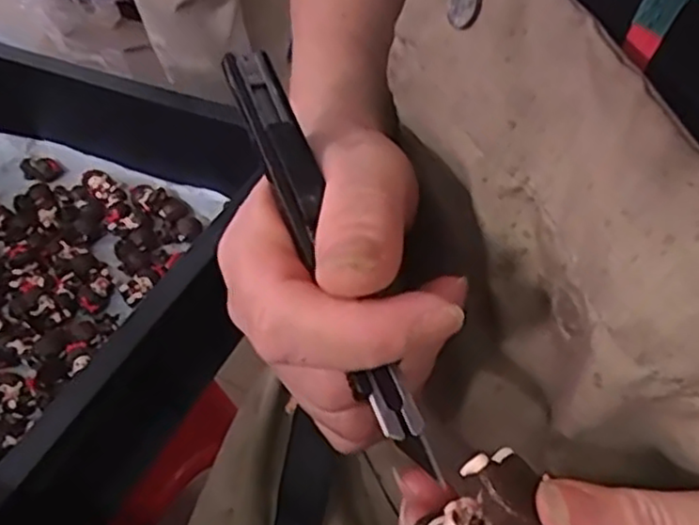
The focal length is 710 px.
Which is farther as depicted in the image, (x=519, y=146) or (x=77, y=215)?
(x=77, y=215)

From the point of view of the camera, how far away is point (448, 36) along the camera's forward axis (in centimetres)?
20.0

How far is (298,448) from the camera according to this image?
1.017 ft

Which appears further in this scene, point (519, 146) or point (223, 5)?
point (223, 5)

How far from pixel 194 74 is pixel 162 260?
1.557 feet

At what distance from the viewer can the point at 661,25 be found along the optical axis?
165 mm

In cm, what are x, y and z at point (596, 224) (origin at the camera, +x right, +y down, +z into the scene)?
(5.9, -0.9, 17.0)

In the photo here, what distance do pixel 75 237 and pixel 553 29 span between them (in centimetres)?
58.3

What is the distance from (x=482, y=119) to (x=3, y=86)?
2.293ft

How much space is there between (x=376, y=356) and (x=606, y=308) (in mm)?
56

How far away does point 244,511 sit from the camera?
35.5cm

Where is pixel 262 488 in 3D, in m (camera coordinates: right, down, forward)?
(-0.044, 0.114, 0.360)

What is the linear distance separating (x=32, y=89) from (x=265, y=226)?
0.68 m

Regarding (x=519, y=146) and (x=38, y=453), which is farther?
(x=38, y=453)

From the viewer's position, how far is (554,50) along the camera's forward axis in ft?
0.57

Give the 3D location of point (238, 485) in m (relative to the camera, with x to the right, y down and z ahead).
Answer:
(-0.057, 0.113, 0.362)

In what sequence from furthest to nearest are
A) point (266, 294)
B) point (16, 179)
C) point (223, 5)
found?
point (223, 5) > point (16, 179) > point (266, 294)

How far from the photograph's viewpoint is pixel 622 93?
160 mm

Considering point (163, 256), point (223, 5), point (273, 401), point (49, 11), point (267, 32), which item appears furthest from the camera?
point (49, 11)

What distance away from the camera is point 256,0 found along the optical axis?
3.672 feet

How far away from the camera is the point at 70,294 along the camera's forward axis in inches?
24.30

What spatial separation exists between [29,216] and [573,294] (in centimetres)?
62.7

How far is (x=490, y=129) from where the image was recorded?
192mm
